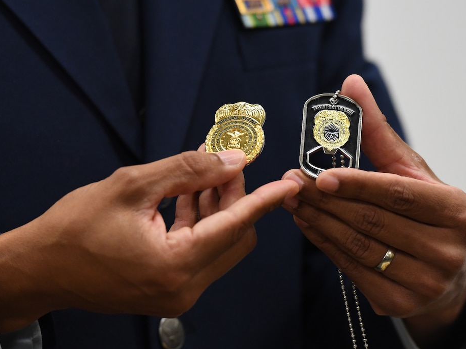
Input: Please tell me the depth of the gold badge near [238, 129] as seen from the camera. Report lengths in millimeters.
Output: The depth is 498 millimeters.
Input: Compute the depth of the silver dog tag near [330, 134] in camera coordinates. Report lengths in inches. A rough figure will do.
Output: The depth is 19 inches.
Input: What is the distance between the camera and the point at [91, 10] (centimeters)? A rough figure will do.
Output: Roughly 54 centimeters from the viewpoint.
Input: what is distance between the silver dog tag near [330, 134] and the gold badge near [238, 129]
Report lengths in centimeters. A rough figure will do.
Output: Around 6 centimeters.
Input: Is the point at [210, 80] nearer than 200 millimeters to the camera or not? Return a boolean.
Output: false
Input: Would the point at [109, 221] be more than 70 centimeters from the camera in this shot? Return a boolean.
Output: false
